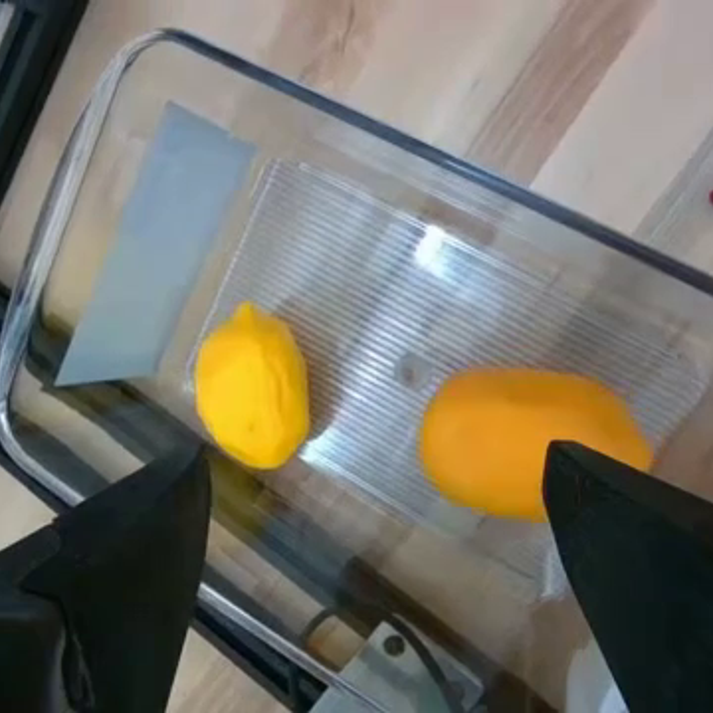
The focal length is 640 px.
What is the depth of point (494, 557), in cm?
28.0
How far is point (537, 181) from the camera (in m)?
0.257
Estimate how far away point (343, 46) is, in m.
0.275
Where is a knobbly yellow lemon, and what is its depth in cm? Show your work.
Pixel: (248, 369)
Edge pixels: (251, 304), (251, 464)
Apparent size = 464 - 304 = 160 px
Actual size ≈ 6.8 cm
Distance = focal length × actual size / apparent size = 640 × 6.8 / 160 = 27.2 cm
